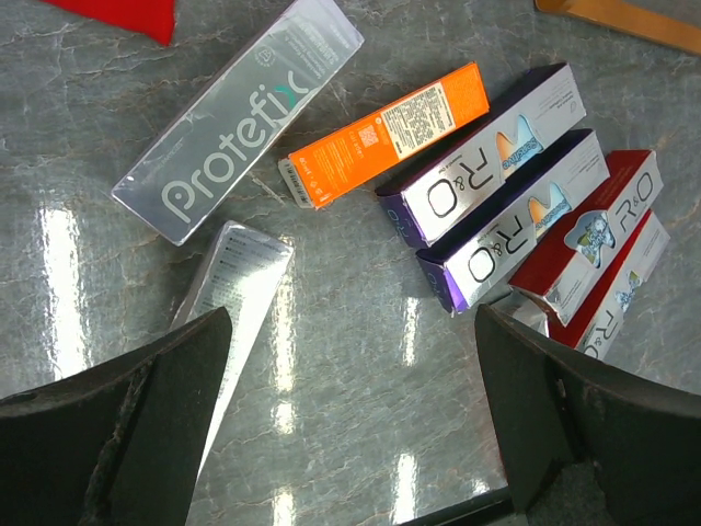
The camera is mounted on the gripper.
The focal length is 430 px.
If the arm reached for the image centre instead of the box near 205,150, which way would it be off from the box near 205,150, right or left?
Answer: right
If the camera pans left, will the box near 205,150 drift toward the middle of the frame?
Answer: yes
